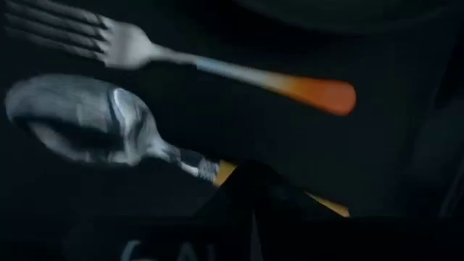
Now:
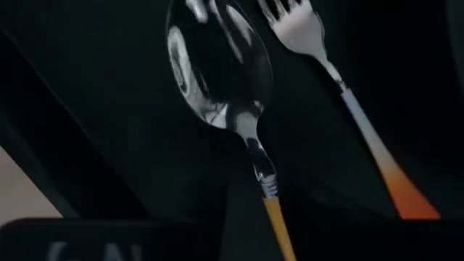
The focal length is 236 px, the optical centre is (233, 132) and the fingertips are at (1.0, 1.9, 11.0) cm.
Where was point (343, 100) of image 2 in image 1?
[202, 71]
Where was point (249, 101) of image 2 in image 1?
[139, 126]
